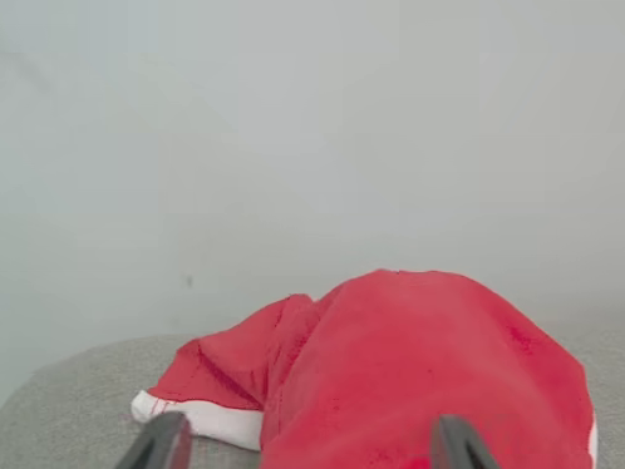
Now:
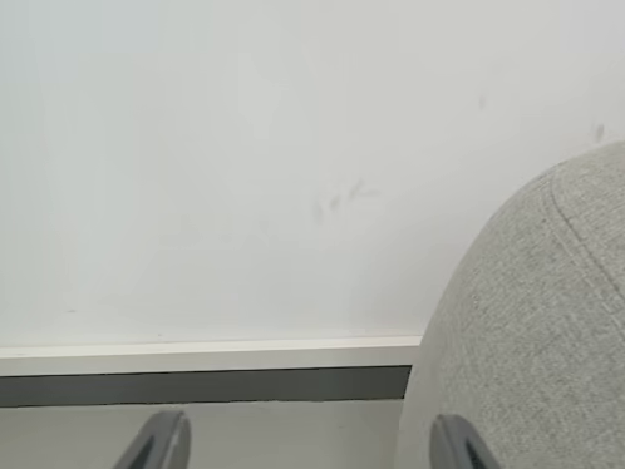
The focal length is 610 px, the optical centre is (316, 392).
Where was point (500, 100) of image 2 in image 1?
[106, 259]
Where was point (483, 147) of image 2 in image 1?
[100, 291]
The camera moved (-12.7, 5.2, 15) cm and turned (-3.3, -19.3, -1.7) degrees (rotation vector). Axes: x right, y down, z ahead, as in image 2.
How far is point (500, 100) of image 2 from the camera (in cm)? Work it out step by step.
In image 1: (106, 259)
Lens distortion: small
Corrected for the turn = (106, 259) rotated by (3.3, 19.3, 1.7) degrees = (322, 227)
Disparity in x = 322 - 500 = -178 px
Pixels from centre = 322 - 316 = 6 px
Depth = (focal length · move right - pixels from centre · move ahead) / disparity = (610 · (-12.7) - 6 · 15) / (-178) = (-7747 - 90) / (-178) = -7837 / (-178) = 44.0 cm
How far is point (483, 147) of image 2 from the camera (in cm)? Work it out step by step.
In image 1: (100, 291)
Lens distortion: small
Corrected for the turn = (100, 291) rotated by (3.3, 19.3, 1.7) degrees = (316, 258)
Disparity in x = 316 - 483 = -167 px
Pixels from centre = 316 - 316 = 0 px
Depth = (focal length · move right - pixels from centre · move ahead) / disparity = (610 · (-12.7) - 0 · 15) / (-167) = (-7747 - 0) / (-167) = -7747 / (-167) = 46.4 cm
